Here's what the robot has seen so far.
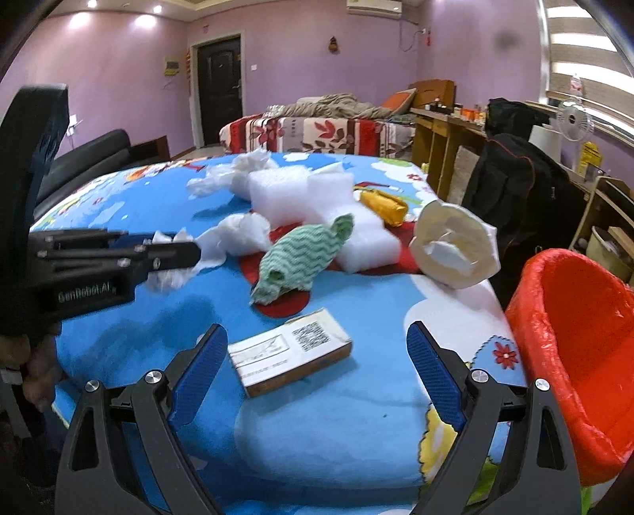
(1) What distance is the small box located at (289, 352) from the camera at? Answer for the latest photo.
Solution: The camera is 0.128m from the small box located at (289, 352).
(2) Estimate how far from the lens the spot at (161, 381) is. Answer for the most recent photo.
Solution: Maybe 0.062m.
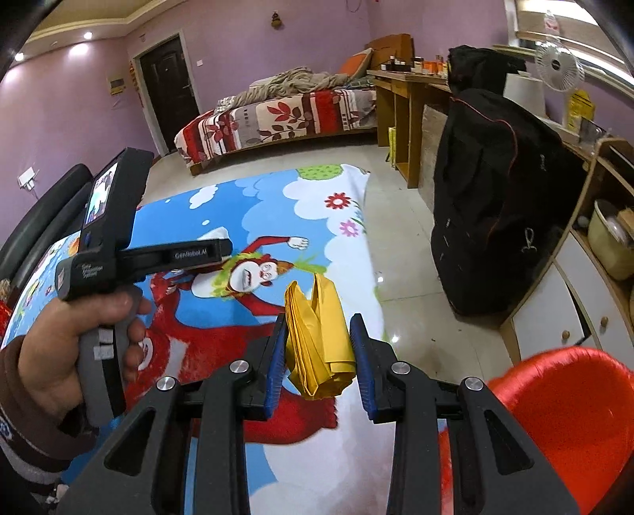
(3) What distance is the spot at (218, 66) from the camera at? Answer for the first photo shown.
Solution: Looks like 2.791m.
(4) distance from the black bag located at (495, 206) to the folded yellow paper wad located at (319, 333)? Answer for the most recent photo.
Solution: approx 0.629m
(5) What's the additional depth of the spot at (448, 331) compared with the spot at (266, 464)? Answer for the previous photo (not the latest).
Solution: Around 0.067m deeper.
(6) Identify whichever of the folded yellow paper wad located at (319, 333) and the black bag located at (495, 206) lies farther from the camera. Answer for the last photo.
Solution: The black bag is further.
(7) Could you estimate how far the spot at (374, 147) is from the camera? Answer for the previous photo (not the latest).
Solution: It's roughly 2.051m from the lens.
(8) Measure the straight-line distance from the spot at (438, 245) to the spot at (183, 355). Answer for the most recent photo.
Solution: I get 0.940m.
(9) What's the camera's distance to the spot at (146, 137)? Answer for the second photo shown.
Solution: The camera is 2.843m from the spot at (146, 137).
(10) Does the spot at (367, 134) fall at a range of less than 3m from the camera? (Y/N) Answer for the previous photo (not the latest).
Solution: Y
